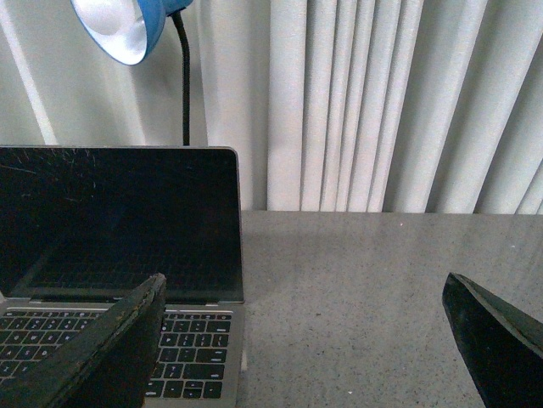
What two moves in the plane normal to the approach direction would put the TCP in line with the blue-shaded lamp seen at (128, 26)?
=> Correction is 0.159 m left and 0.058 m up.
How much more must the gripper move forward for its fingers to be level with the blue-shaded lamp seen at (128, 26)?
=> Looks like 0.322 m.
